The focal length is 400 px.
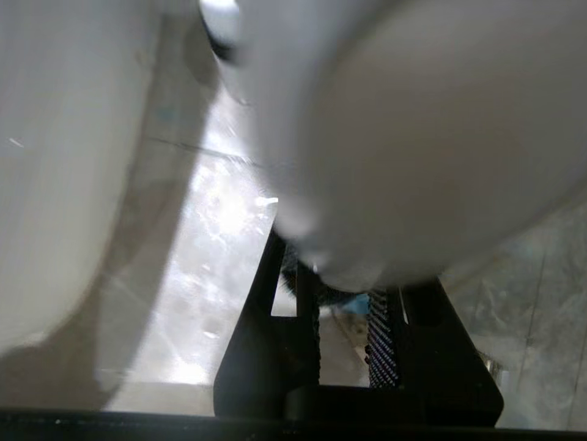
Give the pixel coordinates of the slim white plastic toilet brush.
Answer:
(426, 152)

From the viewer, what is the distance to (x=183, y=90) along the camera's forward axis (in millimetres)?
524

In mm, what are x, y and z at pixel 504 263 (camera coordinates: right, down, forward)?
(287, 59, 526)

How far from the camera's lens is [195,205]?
1.683 ft

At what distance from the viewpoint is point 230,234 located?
0.52 meters

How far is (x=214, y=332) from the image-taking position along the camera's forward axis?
1.679ft

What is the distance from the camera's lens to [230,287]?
20.28 inches

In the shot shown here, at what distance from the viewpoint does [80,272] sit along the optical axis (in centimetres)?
48.8

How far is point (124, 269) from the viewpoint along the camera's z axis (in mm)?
505

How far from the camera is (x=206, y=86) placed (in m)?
0.53

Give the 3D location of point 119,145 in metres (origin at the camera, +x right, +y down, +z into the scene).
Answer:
(-0.219, -0.094, 0.491)

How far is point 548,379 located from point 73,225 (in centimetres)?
64.6

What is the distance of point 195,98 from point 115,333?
12.72 inches

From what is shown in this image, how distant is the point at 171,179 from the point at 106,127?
97mm

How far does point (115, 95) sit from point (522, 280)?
58.4 cm
